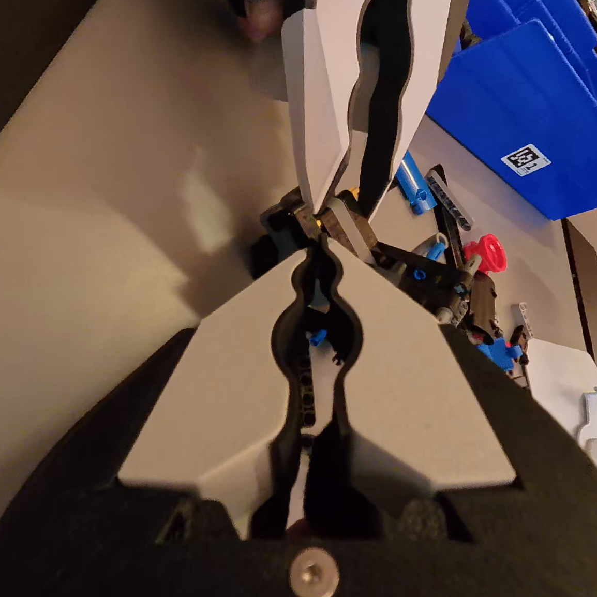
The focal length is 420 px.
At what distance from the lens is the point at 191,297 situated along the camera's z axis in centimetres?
16.8

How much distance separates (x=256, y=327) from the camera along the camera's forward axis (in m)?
0.095

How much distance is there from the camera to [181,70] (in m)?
0.198

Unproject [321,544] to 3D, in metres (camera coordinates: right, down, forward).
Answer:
(0.003, 0.031, 0.054)

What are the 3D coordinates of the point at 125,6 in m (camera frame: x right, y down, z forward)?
(-0.077, -0.132, 0.188)

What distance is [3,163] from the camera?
0.461 feet

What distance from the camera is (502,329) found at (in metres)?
0.312

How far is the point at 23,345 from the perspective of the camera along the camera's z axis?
0.130 m

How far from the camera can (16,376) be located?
0.127m

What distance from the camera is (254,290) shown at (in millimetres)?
107

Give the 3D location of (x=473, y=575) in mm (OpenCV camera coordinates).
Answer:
(21, 33, 50)

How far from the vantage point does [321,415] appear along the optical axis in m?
0.191
